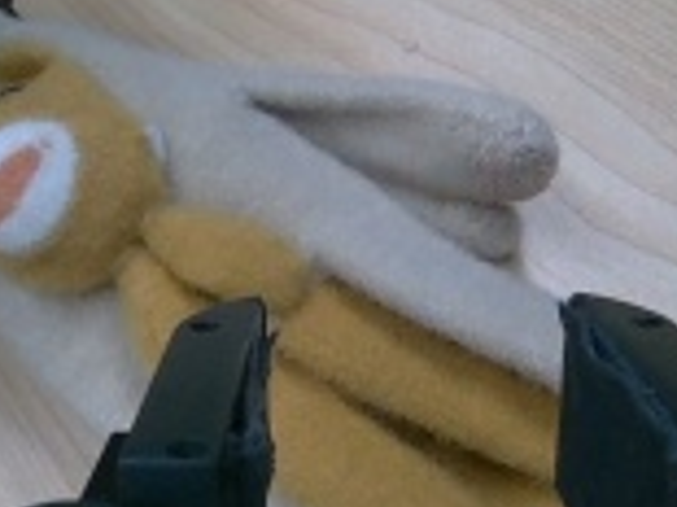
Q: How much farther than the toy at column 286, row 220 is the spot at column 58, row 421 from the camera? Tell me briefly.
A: Around 3.2 centimetres deeper.
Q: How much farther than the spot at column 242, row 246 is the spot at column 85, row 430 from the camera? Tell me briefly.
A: Around 3.1 centimetres deeper.
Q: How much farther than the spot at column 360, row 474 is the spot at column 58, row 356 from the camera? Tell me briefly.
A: Around 3.3 centimetres deeper.
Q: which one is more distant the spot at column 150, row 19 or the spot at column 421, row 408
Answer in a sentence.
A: The spot at column 150, row 19 is further.
